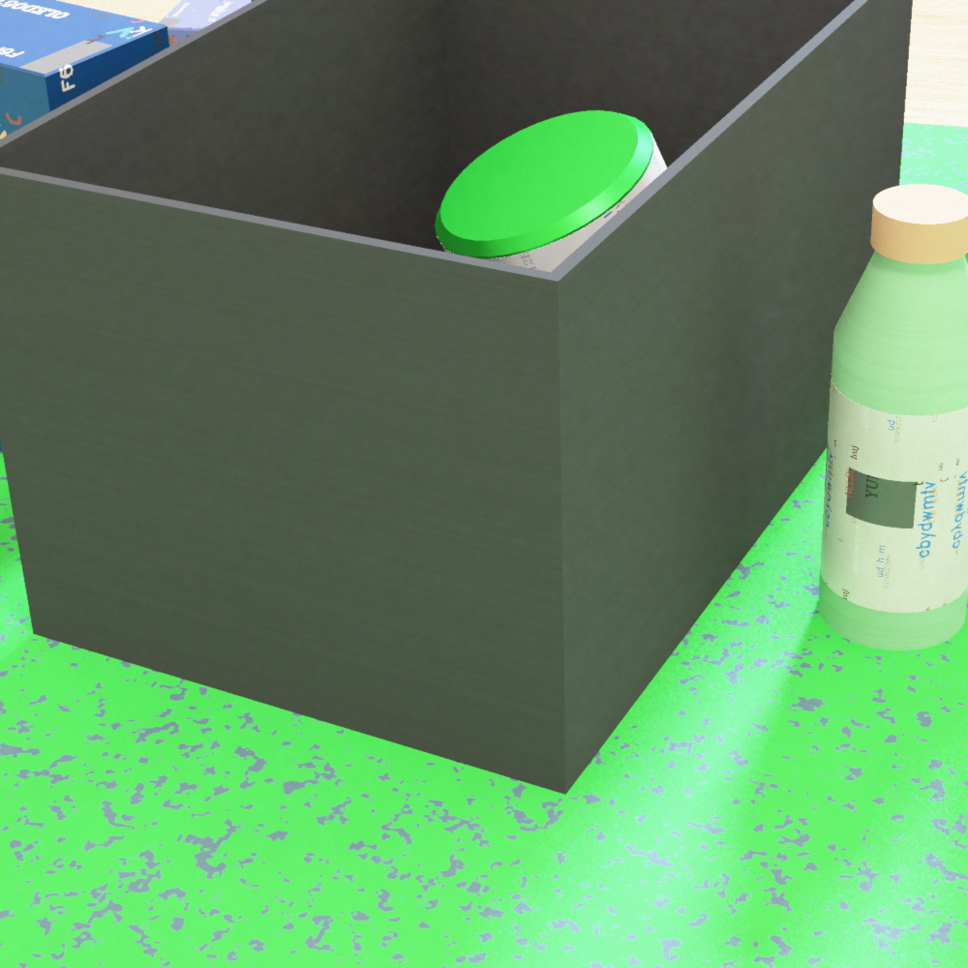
<question>The point at (553, 266) closer than 40 cm to the lens?</question>
<answer>No</answer>
<question>how far away is the bottle at pixel (900, 432) from the camera in this shot</question>
<answer>Roughly 66 cm</answer>
<question>Measure the straight-line distance from the point at (115, 657) to the bottle at pixel (900, 432).</question>
<answer>Roughly 27 cm</answer>
<question>farther from camera: the point at (594, 322) than the point at (115, 657)?</question>
<answer>No</answer>
<question>I'm checking: the point at (269, 42) further than 31 cm from the camera?</question>
<answer>Yes</answer>
<question>So how far is the point at (594, 322) from the point at (727, 524)?</question>
<answer>Roughly 16 cm</answer>
